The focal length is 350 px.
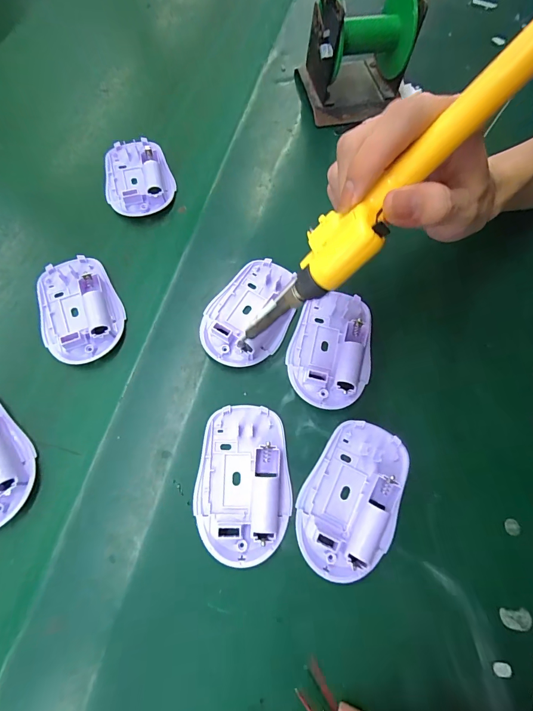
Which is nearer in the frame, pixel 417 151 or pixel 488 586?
pixel 417 151

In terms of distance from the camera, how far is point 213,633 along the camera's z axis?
0.212m

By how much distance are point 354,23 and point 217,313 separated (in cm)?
29.1

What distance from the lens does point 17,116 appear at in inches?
18.08

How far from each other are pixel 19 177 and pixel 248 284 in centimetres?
51.0

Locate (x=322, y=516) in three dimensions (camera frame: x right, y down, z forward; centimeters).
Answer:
(3.6, 10.5, 23.4)

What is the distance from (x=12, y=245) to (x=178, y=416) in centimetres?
21.8

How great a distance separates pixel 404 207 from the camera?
16.9cm

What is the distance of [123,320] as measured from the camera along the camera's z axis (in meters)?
0.281

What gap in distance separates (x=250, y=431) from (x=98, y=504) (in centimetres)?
10.8

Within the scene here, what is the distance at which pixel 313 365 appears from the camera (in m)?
0.269

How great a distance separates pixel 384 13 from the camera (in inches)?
12.55

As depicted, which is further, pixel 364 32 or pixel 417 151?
pixel 364 32

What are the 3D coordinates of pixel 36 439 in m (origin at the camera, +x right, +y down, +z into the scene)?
(-0.162, 0.059, 0.248)

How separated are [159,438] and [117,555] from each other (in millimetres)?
74

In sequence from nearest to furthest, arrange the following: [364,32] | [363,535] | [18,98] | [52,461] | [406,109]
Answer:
1. [406,109]
2. [363,535]
3. [52,461]
4. [364,32]
5. [18,98]

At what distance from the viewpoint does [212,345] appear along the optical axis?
0.266 m

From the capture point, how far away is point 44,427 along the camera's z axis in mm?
253

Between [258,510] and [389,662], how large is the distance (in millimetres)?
120

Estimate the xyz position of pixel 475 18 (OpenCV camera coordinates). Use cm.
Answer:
(25.9, -41.8, 43.2)

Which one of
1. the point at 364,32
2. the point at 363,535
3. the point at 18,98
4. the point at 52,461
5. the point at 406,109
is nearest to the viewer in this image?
the point at 406,109

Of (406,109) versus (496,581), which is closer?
(406,109)

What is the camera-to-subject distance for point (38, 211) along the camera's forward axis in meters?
0.618
